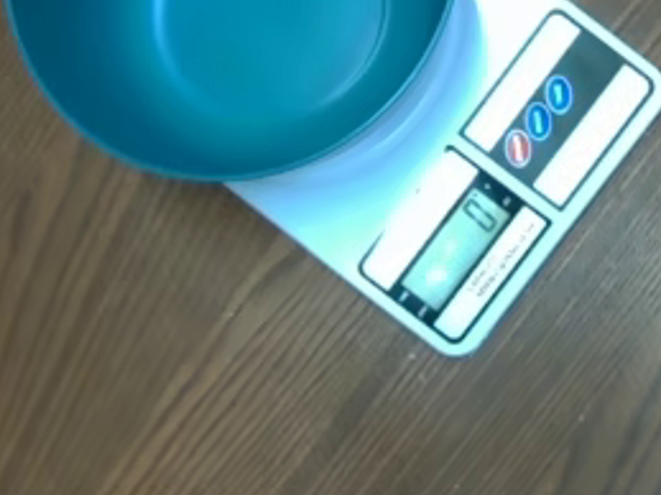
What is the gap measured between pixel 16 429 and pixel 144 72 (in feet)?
0.61

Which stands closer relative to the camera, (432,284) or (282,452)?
(432,284)

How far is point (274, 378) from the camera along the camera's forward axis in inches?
15.26

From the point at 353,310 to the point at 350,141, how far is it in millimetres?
115

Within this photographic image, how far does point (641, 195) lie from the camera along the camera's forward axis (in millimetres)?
354

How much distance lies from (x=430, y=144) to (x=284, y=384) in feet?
0.42

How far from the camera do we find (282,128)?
0.36 meters

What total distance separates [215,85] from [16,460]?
20.7cm

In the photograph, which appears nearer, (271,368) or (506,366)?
(506,366)

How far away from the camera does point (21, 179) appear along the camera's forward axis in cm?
42.8

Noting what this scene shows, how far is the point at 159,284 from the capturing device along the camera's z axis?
15.96 inches

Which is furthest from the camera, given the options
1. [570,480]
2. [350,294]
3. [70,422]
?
[70,422]

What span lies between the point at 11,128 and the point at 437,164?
0.710ft

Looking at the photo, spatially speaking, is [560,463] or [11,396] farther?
[11,396]

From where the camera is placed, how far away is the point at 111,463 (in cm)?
40.4

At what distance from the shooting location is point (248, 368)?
391 mm

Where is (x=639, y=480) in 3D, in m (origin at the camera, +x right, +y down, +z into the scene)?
(0.135, 0.102, 0.344)

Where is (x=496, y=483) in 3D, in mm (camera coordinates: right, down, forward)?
(74, 105, 359)

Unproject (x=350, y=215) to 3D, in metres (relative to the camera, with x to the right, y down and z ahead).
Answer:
(0.010, -0.013, 0.364)

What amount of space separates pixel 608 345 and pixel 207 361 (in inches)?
7.26

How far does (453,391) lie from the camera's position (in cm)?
36.7

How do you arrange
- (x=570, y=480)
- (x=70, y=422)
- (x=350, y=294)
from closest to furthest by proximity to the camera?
(x=570, y=480), (x=350, y=294), (x=70, y=422)

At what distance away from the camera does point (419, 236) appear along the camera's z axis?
35.8 cm
